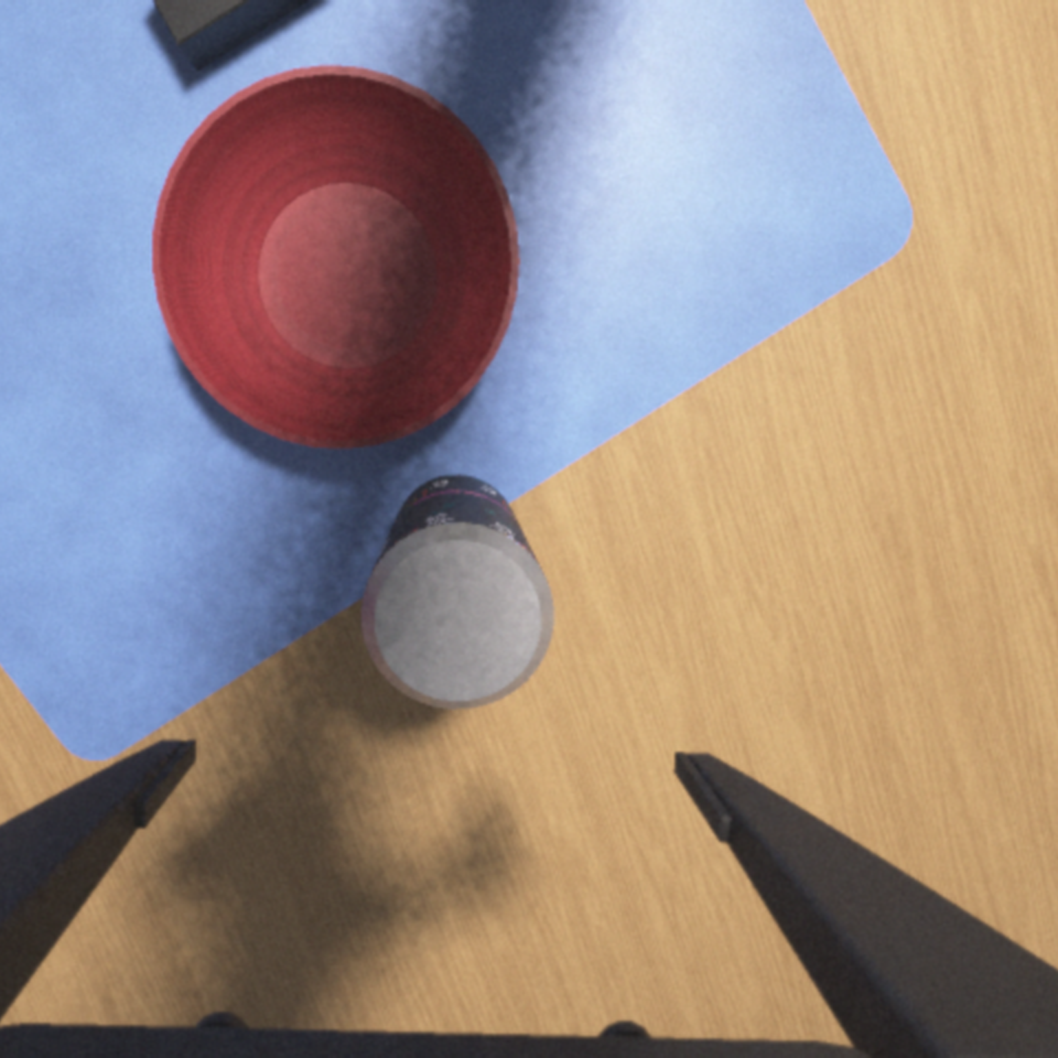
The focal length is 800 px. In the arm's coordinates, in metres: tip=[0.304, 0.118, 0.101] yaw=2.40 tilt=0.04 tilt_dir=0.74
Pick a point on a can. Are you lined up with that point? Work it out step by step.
Can: at (457, 598)
Spot straight below the gripper: (440, 647)
Error right in the image: about 0.003 m
Error up in the image: about 0.014 m
Image right, in the arm's axes = (cos(yaw), sin(yaw)) = (cos(2.40), sin(2.40)) = (-0.737, 0.675)
Image up, in the arm's axes = (-sin(yaw), cos(yaw)) = (-0.675, -0.737)
Move = error right * image right + error up * image up = 0.003 * (-0.737, 0.675) + 0.014 * (-0.675, -0.737) = (-0.012, -0.008) m
New position = tip + move = (0.304, 0.118) + (-0.012, -0.008) = (0.292, 0.110) m
Length of the move = sqrt((-0.012)^2 + (-0.008)^2) = 0.014 m
Lined up (within 0.02 m)? 0.014 < 0.02, so yes
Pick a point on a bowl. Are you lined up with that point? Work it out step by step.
Bowl: at (336, 256)
Spot straight below the gripper: (440, 647)
Error right in the image: about -0.047 m
Error up in the image: about 0.121 m
Image right, in the arm's axes = (cos(yaw), sin(yaw)) = (cos(2.40), sin(2.40)) = (-0.737, 0.675)
Image up, in the arm's axes = (-sin(yaw), cos(yaw)) = (-0.675, -0.737)
Move = error right * image right + error up * image up = -0.047 * (-0.737, 0.675) + 0.121 * (-0.675, -0.737) = (-0.047, -0.121) m
New position = tip + move = (0.304, 0.118) + (-0.047, -0.121) = (0.257, -0.003) m
Length of the move = sqrt((-0.047)^2 + (-0.121)^2) = 0.130 m
Lined up (within 0.02 m)? 0.130 >= 0.02, so no
